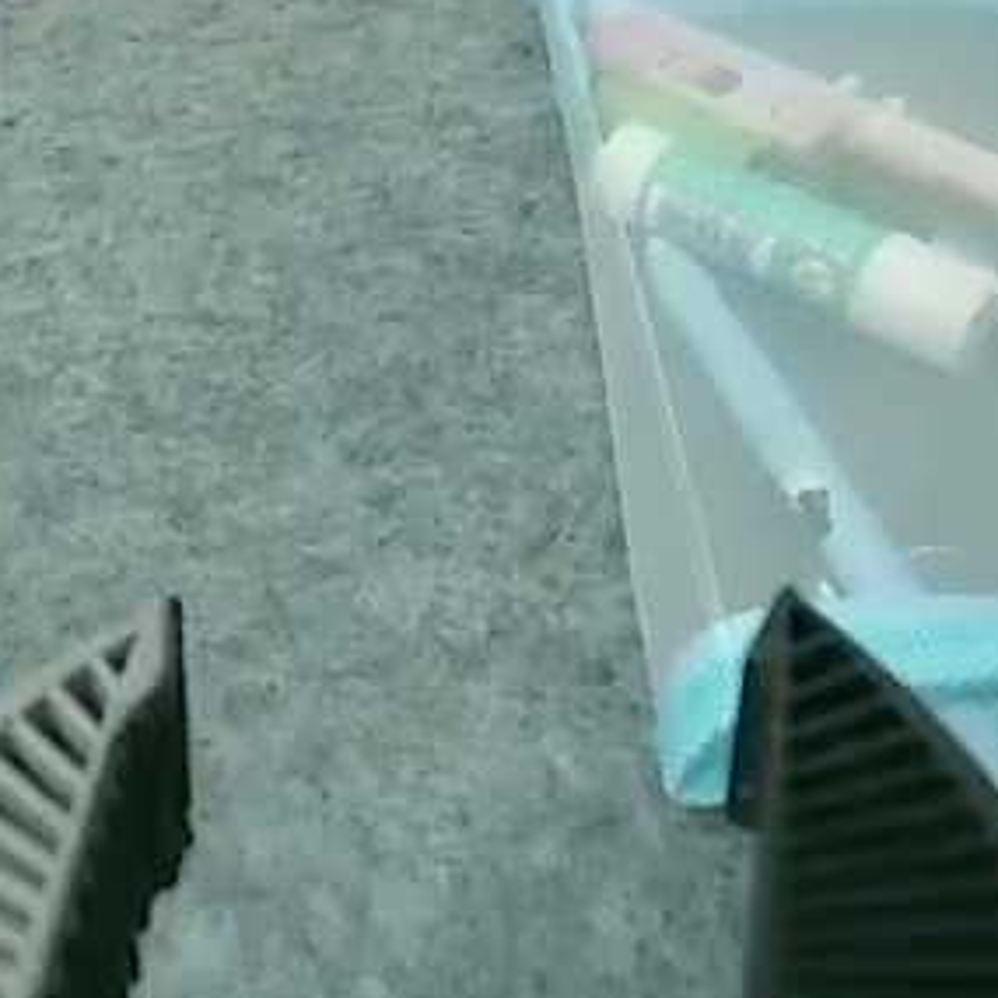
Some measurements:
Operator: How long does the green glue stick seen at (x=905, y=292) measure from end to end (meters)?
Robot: 0.080
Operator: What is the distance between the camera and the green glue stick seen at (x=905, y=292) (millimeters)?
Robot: 284
